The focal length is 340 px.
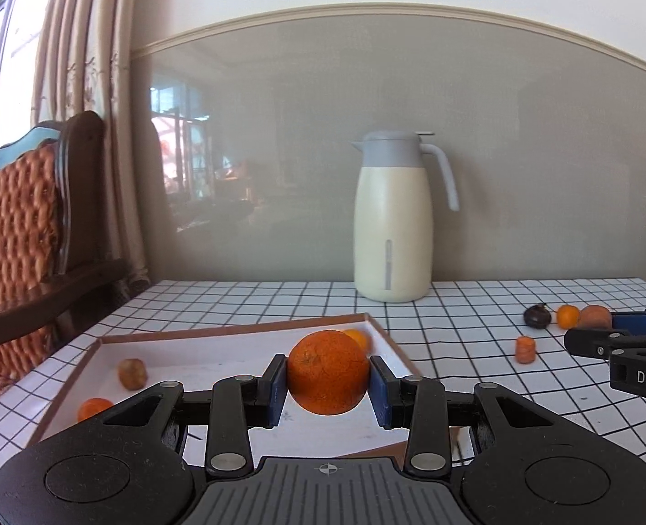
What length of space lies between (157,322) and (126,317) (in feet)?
0.26

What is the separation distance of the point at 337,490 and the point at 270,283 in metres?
0.63

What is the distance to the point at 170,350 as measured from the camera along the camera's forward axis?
1.190 ft

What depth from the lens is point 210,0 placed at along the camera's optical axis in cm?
59.3

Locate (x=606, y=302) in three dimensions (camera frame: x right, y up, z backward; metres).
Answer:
(0.532, -0.066, -0.474)

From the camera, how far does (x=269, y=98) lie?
24.74 inches

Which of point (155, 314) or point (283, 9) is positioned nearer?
point (155, 314)

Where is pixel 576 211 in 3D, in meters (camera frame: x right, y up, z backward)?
(0.554, 0.121, -0.594)

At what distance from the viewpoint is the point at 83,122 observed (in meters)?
0.55

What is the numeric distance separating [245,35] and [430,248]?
1.891 feet

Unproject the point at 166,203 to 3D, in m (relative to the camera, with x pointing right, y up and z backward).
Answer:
(-0.355, 0.137, -0.710)

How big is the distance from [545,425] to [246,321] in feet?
1.55

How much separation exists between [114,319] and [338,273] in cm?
44.2

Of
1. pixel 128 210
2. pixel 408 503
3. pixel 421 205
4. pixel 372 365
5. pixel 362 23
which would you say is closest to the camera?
pixel 408 503

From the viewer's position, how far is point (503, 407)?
8.0 centimetres

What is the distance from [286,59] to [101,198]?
500 millimetres

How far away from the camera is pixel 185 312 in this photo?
0.54 m

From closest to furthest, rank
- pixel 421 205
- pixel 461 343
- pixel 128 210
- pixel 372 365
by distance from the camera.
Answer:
pixel 372 365 < pixel 461 343 < pixel 421 205 < pixel 128 210

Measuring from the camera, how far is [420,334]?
439 mm

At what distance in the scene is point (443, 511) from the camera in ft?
0.14

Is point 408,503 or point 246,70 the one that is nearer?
point 408,503

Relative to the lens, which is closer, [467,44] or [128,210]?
[467,44]

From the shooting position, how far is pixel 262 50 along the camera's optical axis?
1.977 ft
